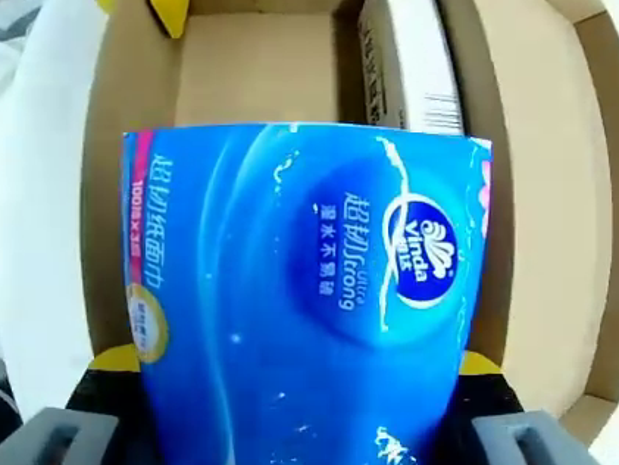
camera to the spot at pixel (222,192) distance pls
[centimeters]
~6.0 cm
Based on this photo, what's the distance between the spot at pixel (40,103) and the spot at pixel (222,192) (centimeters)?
~23.2 cm
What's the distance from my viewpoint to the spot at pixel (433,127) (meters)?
~0.119 m
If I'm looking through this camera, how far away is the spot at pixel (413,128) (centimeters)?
~11.9 cm
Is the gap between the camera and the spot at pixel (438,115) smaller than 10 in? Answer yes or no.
yes
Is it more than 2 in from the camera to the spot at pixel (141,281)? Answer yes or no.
yes
